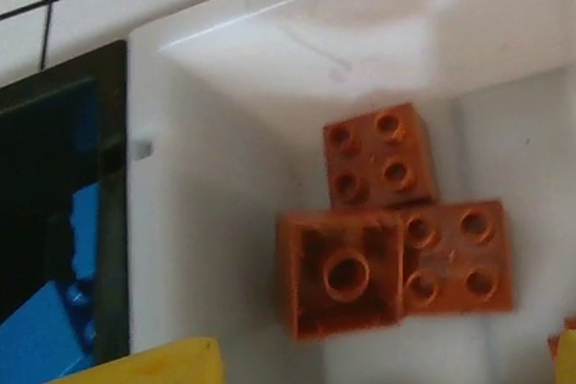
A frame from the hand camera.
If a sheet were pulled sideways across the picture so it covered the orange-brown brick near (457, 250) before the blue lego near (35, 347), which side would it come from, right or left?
Right
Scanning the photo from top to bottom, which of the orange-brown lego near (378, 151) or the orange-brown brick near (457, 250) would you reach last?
The orange-brown brick
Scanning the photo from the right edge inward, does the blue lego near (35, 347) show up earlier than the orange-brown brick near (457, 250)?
No
